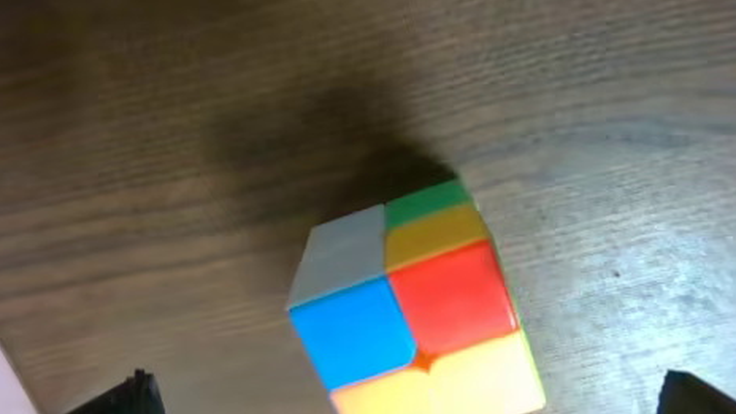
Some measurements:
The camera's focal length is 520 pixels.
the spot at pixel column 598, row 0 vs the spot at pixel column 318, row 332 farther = the spot at pixel column 598, row 0
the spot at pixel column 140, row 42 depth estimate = 5.9 inches
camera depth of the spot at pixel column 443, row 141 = 6.2 inches
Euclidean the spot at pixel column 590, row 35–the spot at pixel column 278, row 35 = 3.5 inches
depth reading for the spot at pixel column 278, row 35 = 5.9 inches
